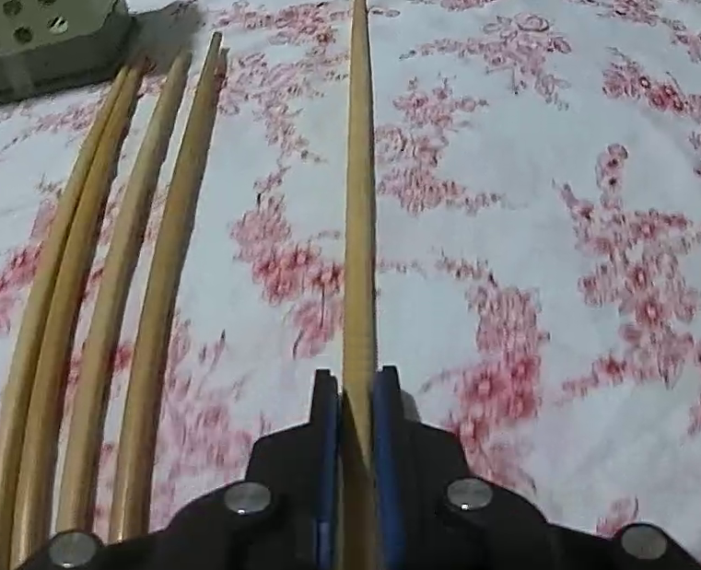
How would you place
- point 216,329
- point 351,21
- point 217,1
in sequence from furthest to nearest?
1. point 217,1
2. point 351,21
3. point 216,329

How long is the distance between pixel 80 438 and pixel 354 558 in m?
0.074

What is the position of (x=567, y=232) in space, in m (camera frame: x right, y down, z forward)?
(0.066, -0.015, 0.162)

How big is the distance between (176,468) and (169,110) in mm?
136

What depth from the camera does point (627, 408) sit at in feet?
0.417

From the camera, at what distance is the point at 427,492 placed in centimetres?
8.5

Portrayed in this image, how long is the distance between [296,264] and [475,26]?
15.2 cm

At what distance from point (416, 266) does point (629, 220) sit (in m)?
0.071

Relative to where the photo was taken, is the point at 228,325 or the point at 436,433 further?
the point at 228,325

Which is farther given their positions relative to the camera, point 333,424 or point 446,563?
point 333,424

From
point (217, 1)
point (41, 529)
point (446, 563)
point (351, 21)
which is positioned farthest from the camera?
point (217, 1)

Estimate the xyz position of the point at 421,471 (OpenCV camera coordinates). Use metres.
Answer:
(0.012, 0.031, 0.090)

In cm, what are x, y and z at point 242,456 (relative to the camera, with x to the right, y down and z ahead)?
(-2.5, 4.1, 12.9)

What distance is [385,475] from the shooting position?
0.296ft

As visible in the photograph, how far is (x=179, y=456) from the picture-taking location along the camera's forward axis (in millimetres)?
129

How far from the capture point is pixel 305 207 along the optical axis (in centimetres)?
17.4

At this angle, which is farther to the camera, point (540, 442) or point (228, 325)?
point (228, 325)

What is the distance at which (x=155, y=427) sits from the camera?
133 mm

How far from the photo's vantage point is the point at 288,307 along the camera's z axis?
0.499 ft

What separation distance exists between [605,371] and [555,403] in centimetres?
1.7

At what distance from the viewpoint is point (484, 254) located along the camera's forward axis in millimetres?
159

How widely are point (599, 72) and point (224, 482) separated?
0.210 metres

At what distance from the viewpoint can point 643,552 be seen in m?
0.066
